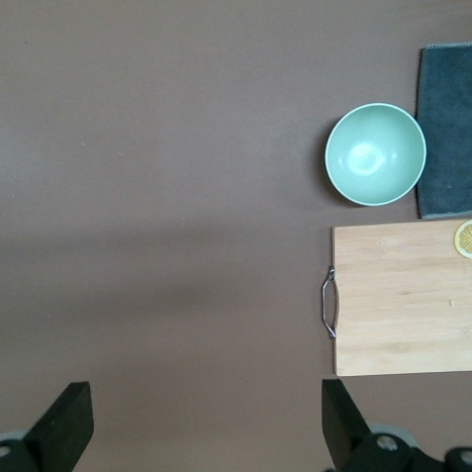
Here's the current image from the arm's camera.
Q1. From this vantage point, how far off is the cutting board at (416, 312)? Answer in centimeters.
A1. roughly 58.9 centimeters

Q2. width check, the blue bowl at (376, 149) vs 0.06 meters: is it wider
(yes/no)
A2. yes

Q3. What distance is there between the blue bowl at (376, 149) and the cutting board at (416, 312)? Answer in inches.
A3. roughly 10.0 inches

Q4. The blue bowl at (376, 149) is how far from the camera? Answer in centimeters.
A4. roughly 55.3 centimeters

